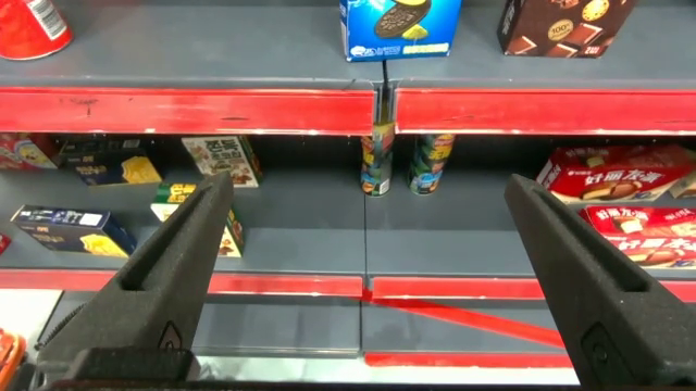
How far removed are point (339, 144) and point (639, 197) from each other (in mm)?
592

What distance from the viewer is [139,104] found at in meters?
0.321

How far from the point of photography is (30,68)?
328 millimetres

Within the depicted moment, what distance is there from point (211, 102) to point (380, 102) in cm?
15.2

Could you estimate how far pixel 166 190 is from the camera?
0.550m

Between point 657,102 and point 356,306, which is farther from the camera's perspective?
point 356,306

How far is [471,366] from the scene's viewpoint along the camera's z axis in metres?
0.944

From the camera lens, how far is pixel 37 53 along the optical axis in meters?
0.331

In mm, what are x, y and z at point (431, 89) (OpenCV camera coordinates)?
(71, -94, 318)

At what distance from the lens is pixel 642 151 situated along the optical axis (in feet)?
2.095

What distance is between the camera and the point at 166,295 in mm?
80

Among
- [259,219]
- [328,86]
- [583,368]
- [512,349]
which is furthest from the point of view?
[512,349]

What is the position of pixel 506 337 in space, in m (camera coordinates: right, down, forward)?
(0.384, 0.354, 0.893)

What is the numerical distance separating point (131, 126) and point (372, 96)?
0.748 ft

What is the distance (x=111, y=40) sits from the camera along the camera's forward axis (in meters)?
0.357

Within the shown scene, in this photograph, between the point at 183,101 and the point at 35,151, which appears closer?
the point at 183,101

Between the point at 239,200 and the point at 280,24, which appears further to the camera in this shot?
the point at 239,200

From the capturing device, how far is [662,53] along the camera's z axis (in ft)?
1.093

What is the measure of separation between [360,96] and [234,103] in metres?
0.114

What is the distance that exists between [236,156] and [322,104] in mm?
393

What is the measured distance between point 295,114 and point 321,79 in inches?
1.55

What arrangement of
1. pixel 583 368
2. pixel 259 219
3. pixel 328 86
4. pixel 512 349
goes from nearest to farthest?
pixel 583 368, pixel 328 86, pixel 259 219, pixel 512 349

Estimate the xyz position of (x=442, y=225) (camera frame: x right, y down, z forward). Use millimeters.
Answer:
(169, 56, 671)
